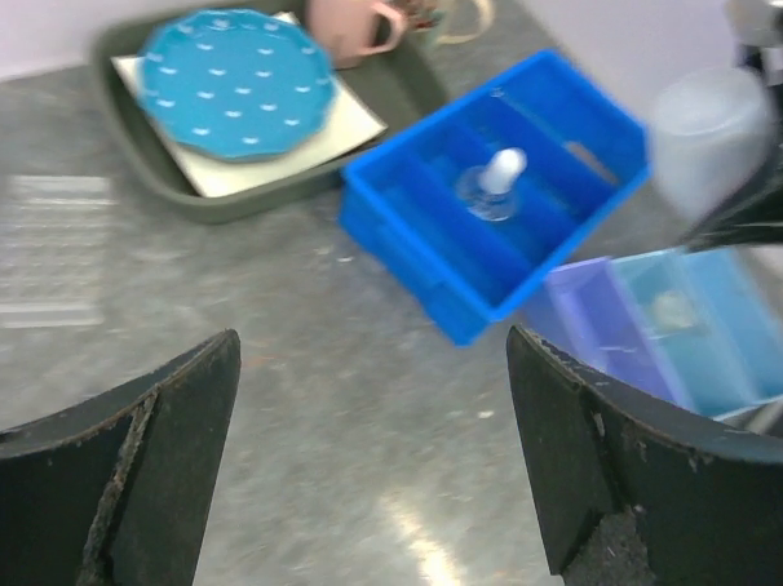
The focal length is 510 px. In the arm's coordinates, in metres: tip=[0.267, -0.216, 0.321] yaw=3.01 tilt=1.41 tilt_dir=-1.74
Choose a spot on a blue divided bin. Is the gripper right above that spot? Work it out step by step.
Blue divided bin: pixel (470, 269)
Where the gripper would land: (302, 488)
Error right in the image ≈ 0.162 m
Error up in the image ≈ 0.219 m
Image right, in the arm's axes = (cos(yaw), sin(yaw)) = (cos(3.01), sin(3.01)) = (-0.991, 0.131)
Image up, in the arm's axes = (-sin(yaw), cos(yaw)) = (-0.131, -0.991)
Move = error right × image right + error up × image up = 0.162 × (-0.991, 0.131) + 0.219 × (-0.131, -0.991) = (-0.189, -0.196) m
Goal = tip + move = (0.267, -0.216) + (-0.189, -0.196) = (0.078, -0.412) m
Distance to move = √((-0.189)² + (-0.196)²) = 0.272 m
Lined up (within 0.02 m)? 0.272 ≥ 0.02, so no
